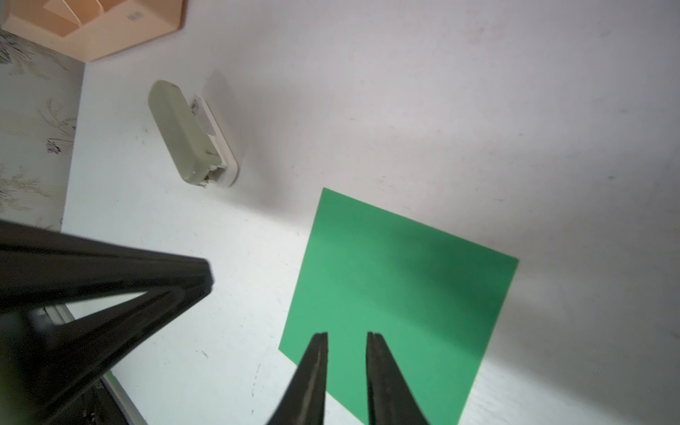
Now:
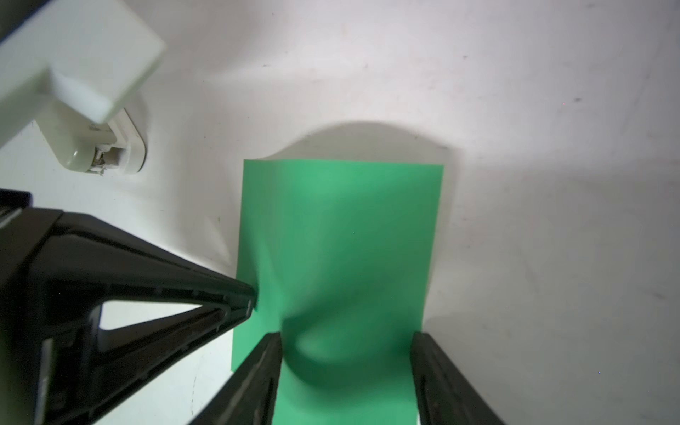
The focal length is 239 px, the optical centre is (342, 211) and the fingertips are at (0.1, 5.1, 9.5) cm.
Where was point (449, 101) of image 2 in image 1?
[505, 165]
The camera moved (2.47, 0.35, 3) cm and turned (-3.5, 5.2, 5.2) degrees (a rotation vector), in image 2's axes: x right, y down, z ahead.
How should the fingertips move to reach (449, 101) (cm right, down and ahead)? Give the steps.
Match in image 1: (505, 165)
Lens distortion: small
Without the rotation = (505, 165) rotated by (3.5, -5.2, -5.2) degrees = (472, 139)
Shift in y = 139 − 101 = 38 px
Pixels from centre = 139 − 211 = -72 px
Depth = (focal length × move down − pixels from centre × move ahead) / shift = (239 × 0.35 − (-72) × 3) / 38 = (83.65 − (-216)) / 38 = 299.65 / 38 = 7.9 cm
Right of the camera ≈ 3.5 cm
Down from the camera ≈ -3.4 cm
From the fingertips = (right, down, depth) − fingertips = (3.5, -3.4, 7.9) − (0.1, 5.1, 9.5) = (3.4, -8.5, -1.6) cm
If I closed now, would that point be between the fingertips? no
